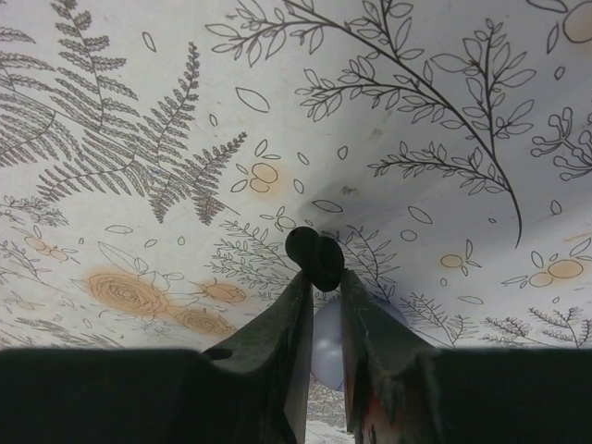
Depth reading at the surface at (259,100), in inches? 4.5
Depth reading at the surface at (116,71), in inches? 4.5
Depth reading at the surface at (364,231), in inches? 5.7
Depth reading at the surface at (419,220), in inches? 5.4
